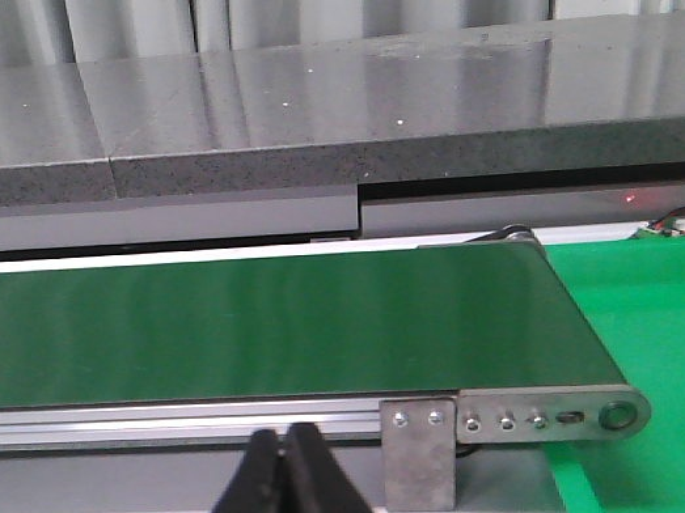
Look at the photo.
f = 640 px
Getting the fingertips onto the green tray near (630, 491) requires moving 6.8 in to the right, 5.2 in down and 6.6 in forward.
